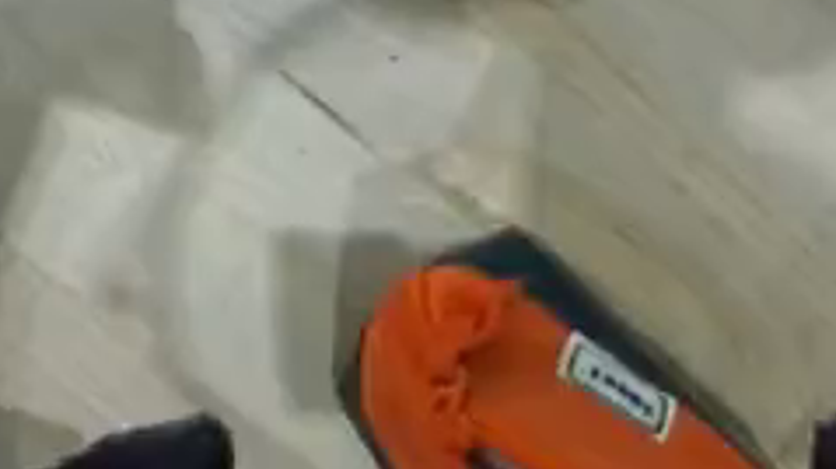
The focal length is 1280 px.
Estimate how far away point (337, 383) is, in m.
0.401
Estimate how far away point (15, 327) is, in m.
0.388
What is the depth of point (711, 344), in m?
0.407
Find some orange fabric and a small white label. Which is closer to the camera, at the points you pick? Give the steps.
Orange fabric: at (466, 393), depth ≈ 32.1 cm
Small white label: at (589, 365), depth ≈ 36.4 cm
Comparison: 32.1 < 36.4
Answer: orange fabric
